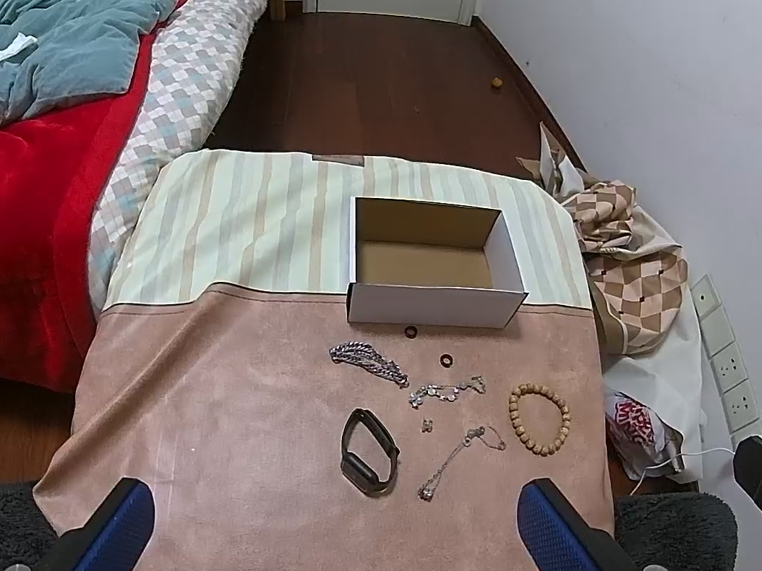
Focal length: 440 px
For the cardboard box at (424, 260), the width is 0.190 m.
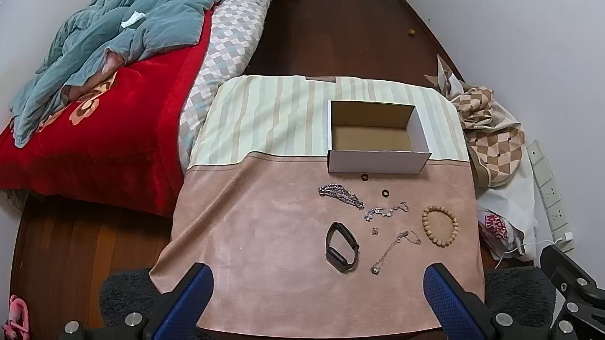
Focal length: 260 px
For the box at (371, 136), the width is 0.190 m.
